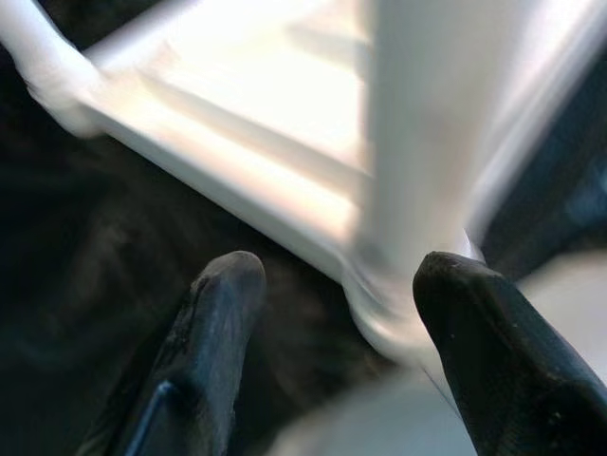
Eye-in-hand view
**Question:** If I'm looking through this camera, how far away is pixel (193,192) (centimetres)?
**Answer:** around 23.4 centimetres

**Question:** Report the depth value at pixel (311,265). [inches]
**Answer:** around 7.2 inches

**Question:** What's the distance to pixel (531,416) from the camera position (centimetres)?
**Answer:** around 5.9 centimetres

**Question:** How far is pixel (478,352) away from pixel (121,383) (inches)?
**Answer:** around 2.4 inches

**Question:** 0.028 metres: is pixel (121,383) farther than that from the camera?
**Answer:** yes

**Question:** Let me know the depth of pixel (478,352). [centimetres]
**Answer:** around 7.0 centimetres

